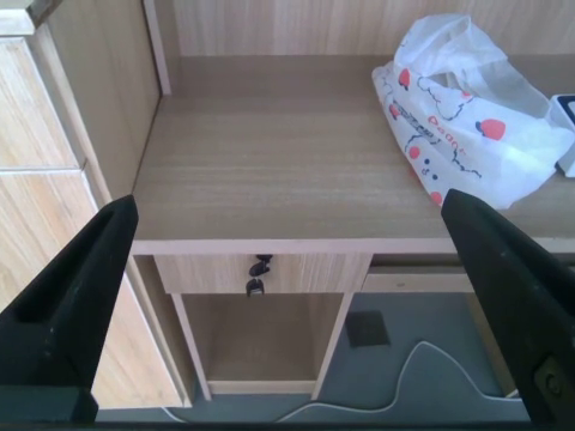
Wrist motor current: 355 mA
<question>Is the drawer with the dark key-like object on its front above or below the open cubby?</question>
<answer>Above</answer>
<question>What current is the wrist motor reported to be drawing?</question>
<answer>355 mA</answer>
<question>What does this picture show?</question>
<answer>Two dark gripper fingers frame a light wooden desk with a crumpled white plastic bag on its right side, and a drawer, an open cubby and a pale cable on the floor below.</answer>
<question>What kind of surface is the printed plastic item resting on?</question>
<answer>It is resting on a light wooden desktop.</answer>
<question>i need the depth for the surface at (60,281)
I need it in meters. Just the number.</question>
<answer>0.088</answer>
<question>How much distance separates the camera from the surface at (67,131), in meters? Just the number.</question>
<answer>0.329</answer>
